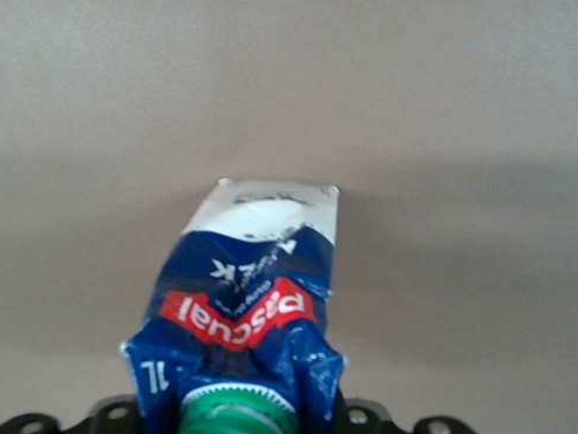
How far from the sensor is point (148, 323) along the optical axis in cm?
11.0

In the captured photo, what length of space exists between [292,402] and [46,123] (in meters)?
0.26

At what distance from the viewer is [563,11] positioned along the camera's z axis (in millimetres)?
253

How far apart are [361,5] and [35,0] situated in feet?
0.63

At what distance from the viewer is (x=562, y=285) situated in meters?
0.29

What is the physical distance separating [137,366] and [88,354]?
0.26 metres

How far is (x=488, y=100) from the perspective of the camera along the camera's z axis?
26.7 cm

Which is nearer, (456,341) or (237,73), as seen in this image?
(237,73)

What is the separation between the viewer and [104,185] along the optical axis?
11.49 inches

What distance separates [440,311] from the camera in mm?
302

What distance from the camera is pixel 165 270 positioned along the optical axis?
5.42 inches

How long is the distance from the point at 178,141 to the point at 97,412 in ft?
0.63

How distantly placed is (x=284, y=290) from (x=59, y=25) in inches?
9.35

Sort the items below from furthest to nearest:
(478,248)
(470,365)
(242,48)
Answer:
(470,365) → (478,248) → (242,48)

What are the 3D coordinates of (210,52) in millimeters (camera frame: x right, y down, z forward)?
(-47, -98, 267)

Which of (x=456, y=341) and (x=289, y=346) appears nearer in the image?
(x=289, y=346)

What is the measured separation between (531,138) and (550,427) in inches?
8.03

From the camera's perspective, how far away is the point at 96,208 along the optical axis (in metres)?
0.30

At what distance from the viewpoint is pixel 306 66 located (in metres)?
0.27

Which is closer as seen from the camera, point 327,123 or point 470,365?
point 327,123

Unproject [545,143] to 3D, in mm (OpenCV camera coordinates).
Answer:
(153, -44, 271)

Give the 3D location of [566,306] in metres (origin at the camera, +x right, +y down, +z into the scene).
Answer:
(0.180, 0.058, 0.297)

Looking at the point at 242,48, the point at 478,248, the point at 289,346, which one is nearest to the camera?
the point at 289,346
